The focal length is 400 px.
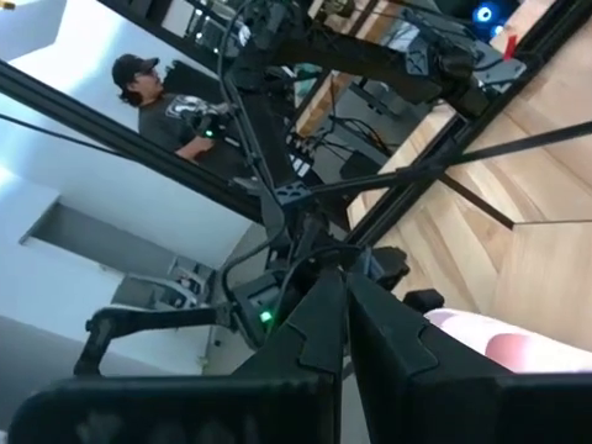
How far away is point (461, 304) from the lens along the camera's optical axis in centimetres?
51.5

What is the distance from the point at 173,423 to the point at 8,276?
4343 millimetres

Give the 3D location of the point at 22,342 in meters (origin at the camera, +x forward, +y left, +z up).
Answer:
(3.435, 2.268, -1.002)

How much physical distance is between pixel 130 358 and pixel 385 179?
137.17 inches

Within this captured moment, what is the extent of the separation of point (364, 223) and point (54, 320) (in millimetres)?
3621

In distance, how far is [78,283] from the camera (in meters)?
3.769

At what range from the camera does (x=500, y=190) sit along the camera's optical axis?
54.3cm

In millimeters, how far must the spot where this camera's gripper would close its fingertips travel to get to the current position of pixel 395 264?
318

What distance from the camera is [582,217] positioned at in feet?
1.372

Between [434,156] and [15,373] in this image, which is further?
[15,373]

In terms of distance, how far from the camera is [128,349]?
3557 mm

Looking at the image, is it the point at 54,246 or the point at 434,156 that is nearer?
the point at 434,156

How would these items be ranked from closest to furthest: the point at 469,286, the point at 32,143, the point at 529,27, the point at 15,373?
the point at 469,286 → the point at 529,27 → the point at 15,373 → the point at 32,143

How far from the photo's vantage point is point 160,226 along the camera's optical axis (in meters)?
4.240

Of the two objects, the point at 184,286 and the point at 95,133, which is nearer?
the point at 95,133

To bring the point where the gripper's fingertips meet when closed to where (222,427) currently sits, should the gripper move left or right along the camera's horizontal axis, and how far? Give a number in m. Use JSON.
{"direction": "left", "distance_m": 0.022}

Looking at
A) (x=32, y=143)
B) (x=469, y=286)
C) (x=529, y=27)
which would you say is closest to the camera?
(x=469, y=286)

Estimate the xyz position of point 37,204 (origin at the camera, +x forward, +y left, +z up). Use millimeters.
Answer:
(3990, 2499, 173)

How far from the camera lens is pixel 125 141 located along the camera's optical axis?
64.7 cm

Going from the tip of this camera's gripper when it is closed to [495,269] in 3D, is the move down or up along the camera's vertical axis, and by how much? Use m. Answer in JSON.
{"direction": "down", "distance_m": 0.042}

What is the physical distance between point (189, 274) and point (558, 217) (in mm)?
3767

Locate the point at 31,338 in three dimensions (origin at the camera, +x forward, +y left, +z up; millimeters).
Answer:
(3470, 2221, -982)

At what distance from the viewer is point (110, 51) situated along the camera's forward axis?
3649 mm

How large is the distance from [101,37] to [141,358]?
2.852 metres

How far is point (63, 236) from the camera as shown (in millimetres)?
3967

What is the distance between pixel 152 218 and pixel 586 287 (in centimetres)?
421.9

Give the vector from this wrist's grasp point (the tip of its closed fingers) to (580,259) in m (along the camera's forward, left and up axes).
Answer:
(0.247, -0.247, -0.017)
